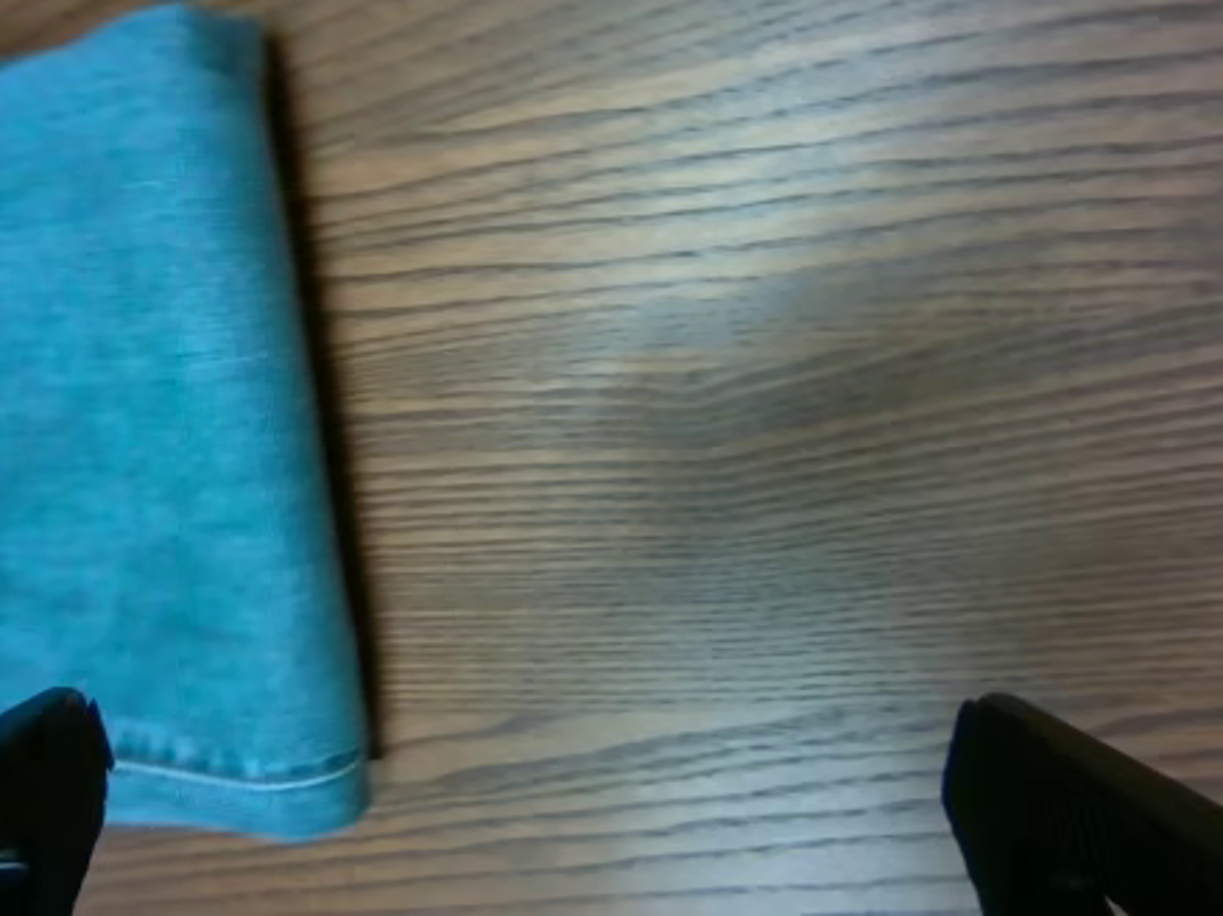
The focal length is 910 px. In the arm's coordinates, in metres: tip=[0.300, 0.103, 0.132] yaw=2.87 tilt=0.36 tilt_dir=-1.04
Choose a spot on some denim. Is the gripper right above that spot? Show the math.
Denim: at (60, 484)
Spot straight below the gripper: (676, 447)
Error right in the image: about -0.173 m
Error up in the image: about -0.017 m
Image right, in the arm's axes = (cos(yaw), sin(yaw)) = (cos(2.87), sin(2.87)) = (-0.963, 0.268)
Image up, in the arm's axes = (-sin(yaw), cos(yaw)) = (-0.268, -0.963)
Move = error right * image right + error up * image up = -0.173 * (-0.963, 0.268) + (-0.017) * (-0.268, -0.963) = (0.171, -0.030) m
New position = tip + move = (0.300, 0.103) + (0.171, -0.030) = (0.471, 0.073) m
Length of the move = sqrt(0.171^2 + (-0.030)^2) = 0.174 m
Lined up (within 0.02 m)? 0.174 >= 0.02, so no
